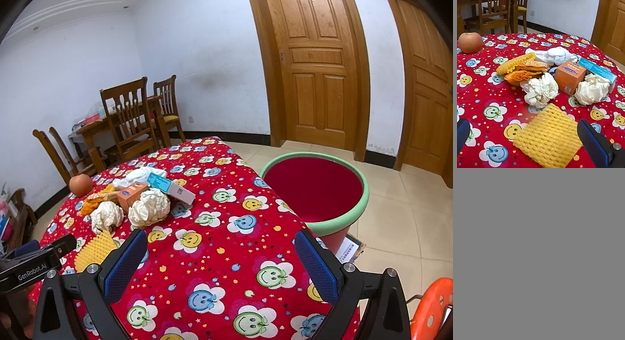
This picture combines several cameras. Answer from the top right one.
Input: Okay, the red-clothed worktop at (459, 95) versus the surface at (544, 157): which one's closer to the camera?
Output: The red-clothed worktop at (459, 95) and the surface at (544, 157) differ in depth, and the closer of them is the surface at (544, 157).
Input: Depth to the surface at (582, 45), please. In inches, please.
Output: The distance from the camera to the surface at (582, 45) is 17.7 in.
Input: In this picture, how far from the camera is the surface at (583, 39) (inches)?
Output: The z-distance from the camera to the surface at (583, 39) is 19.7 in.
